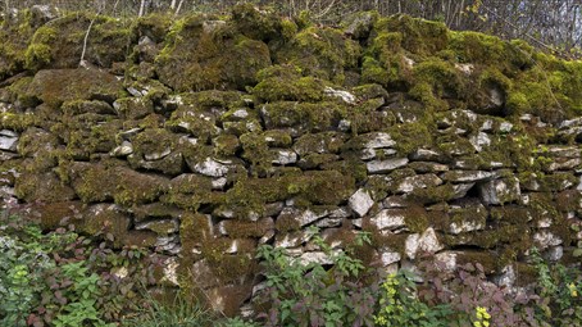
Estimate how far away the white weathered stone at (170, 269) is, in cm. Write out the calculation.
Opposite edges: (172, 256), (172, 285)
Real size ~ 20.5 cm
Size in the image = 285 - 256 = 29 px
Focal length ~ 460 px
Depth = focal length * real size / size in the image = 460 * 20.5 / 29 = 325.2 cm
